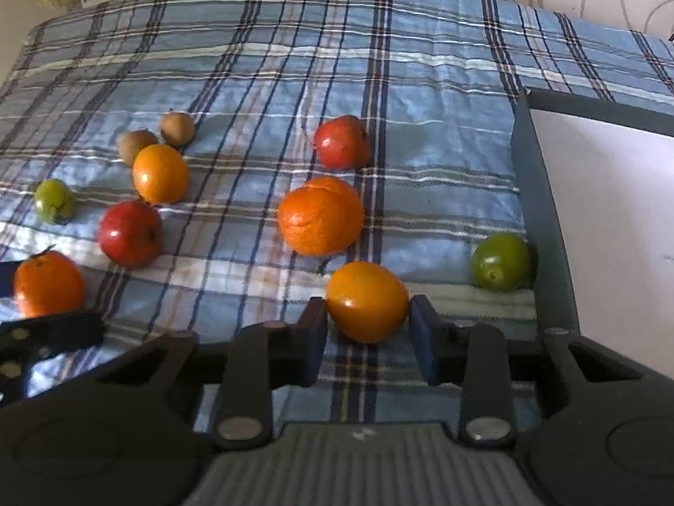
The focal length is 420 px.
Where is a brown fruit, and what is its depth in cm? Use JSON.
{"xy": [131, 141], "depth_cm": 23.3}
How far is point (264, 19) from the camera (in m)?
0.367
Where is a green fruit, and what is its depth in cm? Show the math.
Location: (502, 262)
Edges: (501, 233), (501, 291)
Span in the image = 291 - 233 = 58 px
Actual span ≈ 2.6 cm
Depth = focal length * actual span / span in the image = 420 * 2.6 / 58 = 18.8 cm
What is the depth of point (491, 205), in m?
0.222
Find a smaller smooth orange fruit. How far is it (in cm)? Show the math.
Location: (366, 299)
Edges: (336, 271), (395, 330)
Span in the image = sqrt((395 - 336)^2 + (330 - 271)^2) = 83 px
Actual span ≈ 2.9 cm
Depth = focal length * actual span / span in the image = 420 * 2.9 / 83 = 14.7 cm
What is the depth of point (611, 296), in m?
0.176
